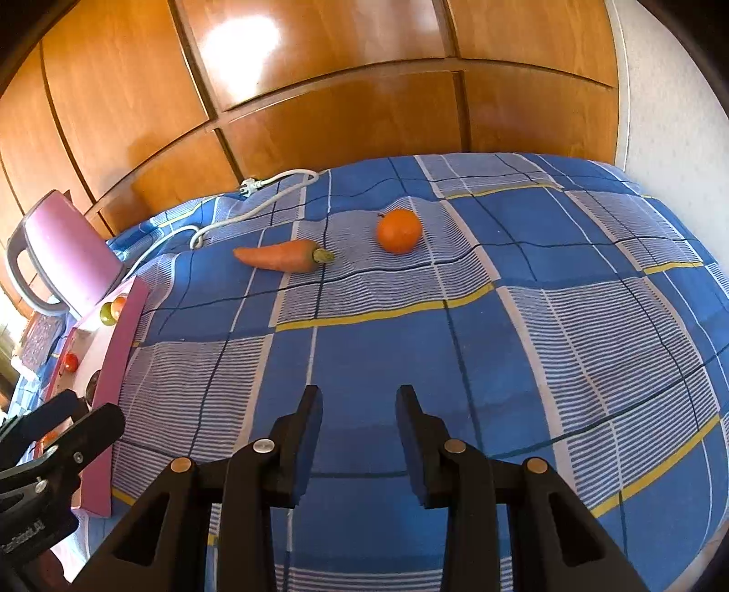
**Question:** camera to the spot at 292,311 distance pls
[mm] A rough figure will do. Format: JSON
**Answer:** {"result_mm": 220}

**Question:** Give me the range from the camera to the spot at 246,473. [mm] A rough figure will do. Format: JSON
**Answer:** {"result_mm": 65}

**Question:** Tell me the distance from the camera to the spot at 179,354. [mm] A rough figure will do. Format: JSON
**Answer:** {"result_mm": 214}

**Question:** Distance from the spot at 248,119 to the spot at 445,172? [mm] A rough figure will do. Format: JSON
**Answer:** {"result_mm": 319}

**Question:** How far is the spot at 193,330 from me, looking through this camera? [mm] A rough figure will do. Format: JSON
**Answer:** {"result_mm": 234}

